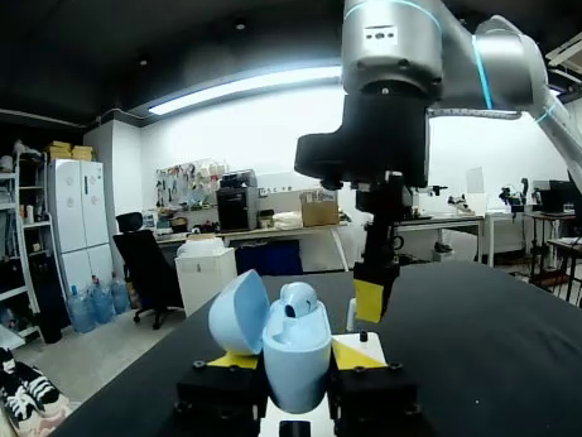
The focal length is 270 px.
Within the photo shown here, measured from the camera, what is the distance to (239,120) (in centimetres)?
329.2

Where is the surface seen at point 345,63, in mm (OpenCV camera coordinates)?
(45, -135, 199)

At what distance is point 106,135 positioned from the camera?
9.713 feet

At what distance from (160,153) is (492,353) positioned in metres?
4.06

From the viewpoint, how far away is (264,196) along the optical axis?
3160 mm

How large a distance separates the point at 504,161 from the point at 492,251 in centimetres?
129.0

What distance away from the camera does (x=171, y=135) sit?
11.368ft

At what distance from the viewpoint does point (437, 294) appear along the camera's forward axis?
43.5 cm

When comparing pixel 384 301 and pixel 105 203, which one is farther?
pixel 105 203

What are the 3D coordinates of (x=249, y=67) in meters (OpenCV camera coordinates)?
(-0.503, -1.799, 2.780)

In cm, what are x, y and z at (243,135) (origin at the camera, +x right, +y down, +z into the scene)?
(-61.7, -106.7, 327.8)

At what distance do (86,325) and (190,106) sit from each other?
3.04 meters

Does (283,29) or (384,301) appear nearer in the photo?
(384,301)

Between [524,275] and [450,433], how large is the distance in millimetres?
3393

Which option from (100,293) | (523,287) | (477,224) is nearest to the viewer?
(523,287)

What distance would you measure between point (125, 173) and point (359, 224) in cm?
319.2

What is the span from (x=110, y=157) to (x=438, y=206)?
407.2 centimetres

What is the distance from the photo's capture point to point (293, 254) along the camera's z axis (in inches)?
116.52

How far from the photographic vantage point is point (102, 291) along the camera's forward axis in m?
2.24

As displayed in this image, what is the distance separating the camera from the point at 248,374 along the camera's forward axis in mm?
75

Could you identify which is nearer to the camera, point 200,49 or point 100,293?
point 100,293

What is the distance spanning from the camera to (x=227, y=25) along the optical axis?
8.145ft

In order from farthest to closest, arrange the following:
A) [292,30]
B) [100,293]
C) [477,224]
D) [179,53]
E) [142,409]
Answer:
[179,53]
[292,30]
[100,293]
[477,224]
[142,409]
